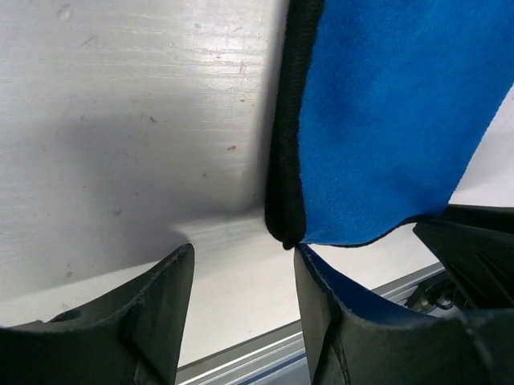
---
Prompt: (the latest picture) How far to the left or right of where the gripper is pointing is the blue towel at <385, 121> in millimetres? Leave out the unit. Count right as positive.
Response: +69

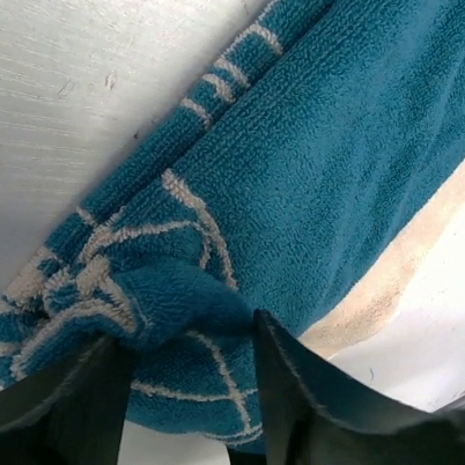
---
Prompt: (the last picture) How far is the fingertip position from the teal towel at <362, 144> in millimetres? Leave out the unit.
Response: 85

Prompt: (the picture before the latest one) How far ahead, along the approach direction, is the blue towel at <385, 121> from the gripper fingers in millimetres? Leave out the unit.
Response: 42

